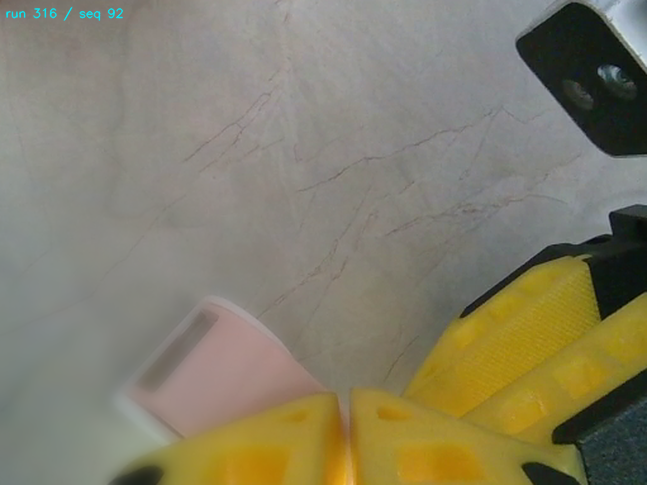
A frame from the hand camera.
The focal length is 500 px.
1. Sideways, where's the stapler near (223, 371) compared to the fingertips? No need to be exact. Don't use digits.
Two centimetres to the left.
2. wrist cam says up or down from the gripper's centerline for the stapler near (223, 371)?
Up.
